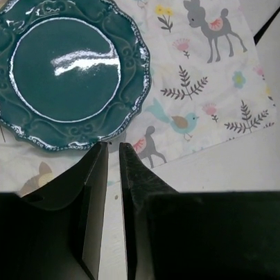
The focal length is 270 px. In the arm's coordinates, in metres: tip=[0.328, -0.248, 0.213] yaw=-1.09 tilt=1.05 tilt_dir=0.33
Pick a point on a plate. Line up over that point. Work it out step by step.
Plate: pixel (62, 79)
Going straight down, the gripper lands at: (78, 152)
Offset right in the picture ≈ -0.024 m
Offset up in the picture ≈ 0.089 m
Picture right, in the arm's axes = (cos(yaw), sin(yaw)) = (cos(-1.09), sin(-1.09)) = (0.462, -0.887)
Picture up, in the arm's axes = (-sin(yaw), cos(yaw)) = (0.887, 0.462)
Move = offset right × picture right + offset up × picture up = -0.024 × (0.462, -0.887) + 0.089 × (0.887, 0.462) = (0.068, 0.062) m
Target = tip + move = (0.328, -0.248) + (0.068, 0.062) = (0.396, -0.186) m
Length of the move = √(0.068² + 0.062²) = 0.092 m
Lined up already (within 0.02 m)? 0.092 ≥ 0.02, so no
